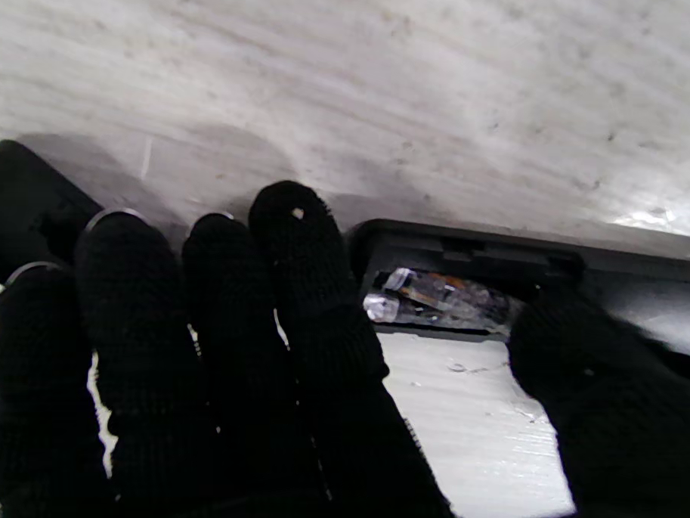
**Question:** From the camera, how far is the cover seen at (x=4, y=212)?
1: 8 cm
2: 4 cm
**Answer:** 1

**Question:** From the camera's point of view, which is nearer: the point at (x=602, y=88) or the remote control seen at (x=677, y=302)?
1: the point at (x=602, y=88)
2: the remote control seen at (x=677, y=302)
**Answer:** 1

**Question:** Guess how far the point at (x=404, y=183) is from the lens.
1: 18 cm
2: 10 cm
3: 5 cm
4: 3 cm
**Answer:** 2

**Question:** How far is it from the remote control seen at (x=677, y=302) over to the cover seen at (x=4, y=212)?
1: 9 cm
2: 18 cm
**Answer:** 2

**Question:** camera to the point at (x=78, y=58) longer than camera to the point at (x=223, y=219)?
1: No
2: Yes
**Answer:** 1

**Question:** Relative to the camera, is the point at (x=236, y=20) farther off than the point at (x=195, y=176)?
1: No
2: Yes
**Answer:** 1

